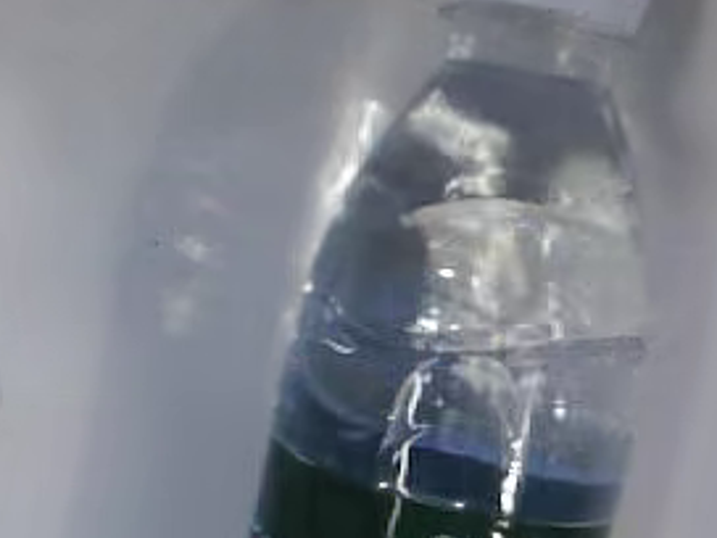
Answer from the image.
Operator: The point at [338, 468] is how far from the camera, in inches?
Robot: Approx. 7.9 inches.
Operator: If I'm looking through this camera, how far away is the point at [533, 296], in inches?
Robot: Approx. 7.8 inches.
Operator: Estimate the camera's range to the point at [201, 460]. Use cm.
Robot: Approx. 25.6 centimetres.
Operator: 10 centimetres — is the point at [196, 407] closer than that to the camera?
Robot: No.
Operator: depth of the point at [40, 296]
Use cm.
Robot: Approx. 25.6 centimetres.
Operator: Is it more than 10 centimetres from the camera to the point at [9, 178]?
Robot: Yes.
